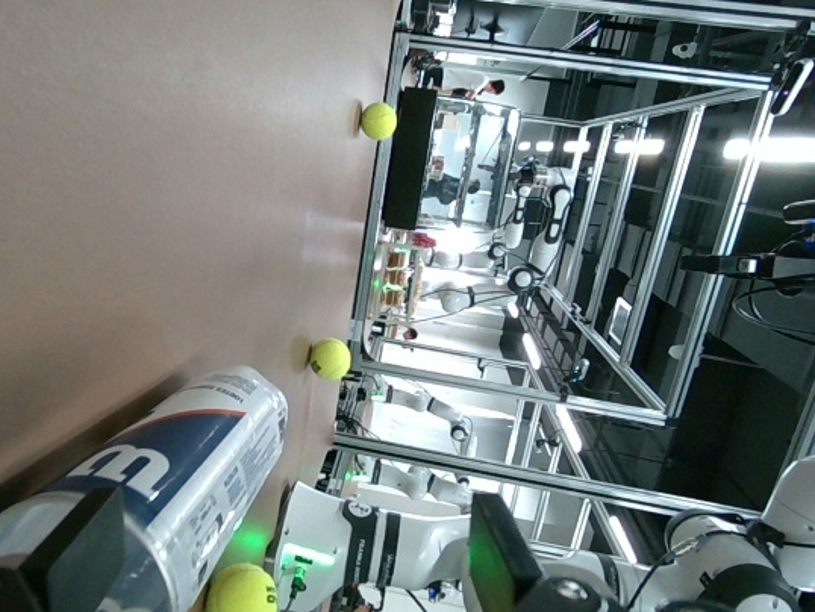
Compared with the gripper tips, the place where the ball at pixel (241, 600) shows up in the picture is lower.
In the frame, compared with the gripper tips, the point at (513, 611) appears lower.
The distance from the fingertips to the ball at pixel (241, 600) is 42.5 cm.
